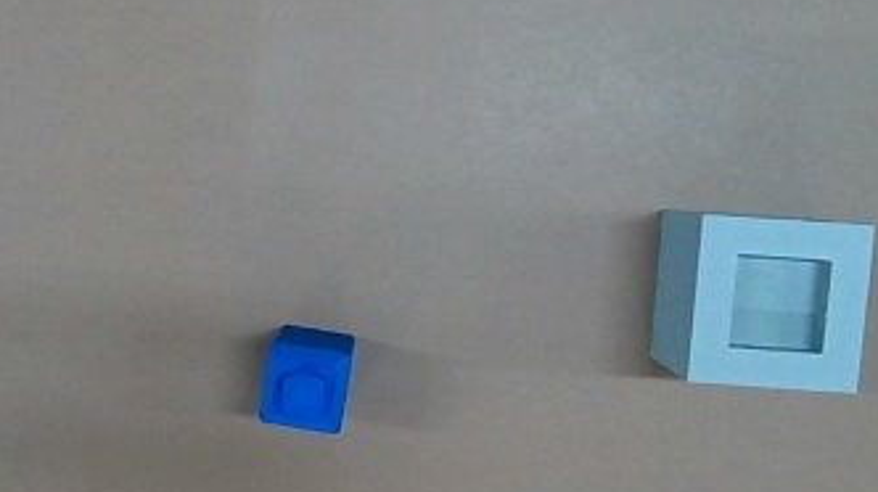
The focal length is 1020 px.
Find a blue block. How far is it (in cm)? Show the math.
Position in the image: (310, 366)
Edges: (265, 371), (348, 385)
Apparent size = sqrt((348 - 265)**2 + (385 - 371)**2) = 84 px
Physical size ~ 4.6 cm
Depth = focal length * physical size / apparent size = 1020 * 4.6 / 84 = 55.9 cm
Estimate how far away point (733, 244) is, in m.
0.535
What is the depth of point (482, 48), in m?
0.611
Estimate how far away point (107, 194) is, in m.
0.626
